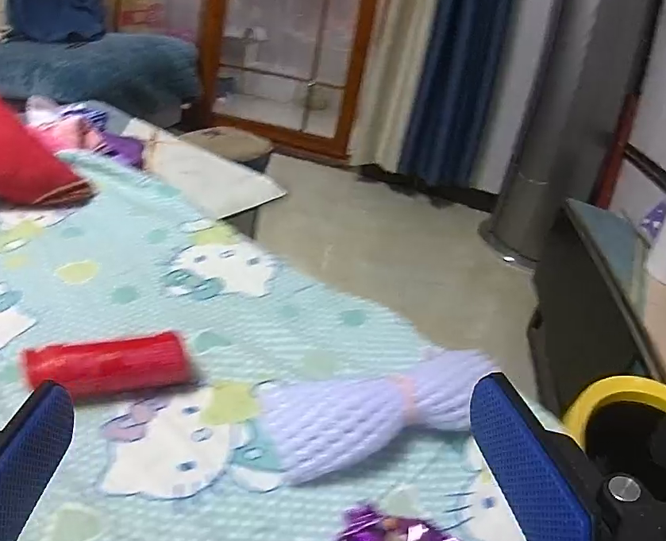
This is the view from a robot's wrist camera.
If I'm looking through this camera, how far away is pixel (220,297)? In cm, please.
35.7 cm
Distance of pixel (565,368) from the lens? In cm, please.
103.6 cm
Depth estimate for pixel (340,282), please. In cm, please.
147.2 cm
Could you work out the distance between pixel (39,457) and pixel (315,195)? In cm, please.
192.6 cm
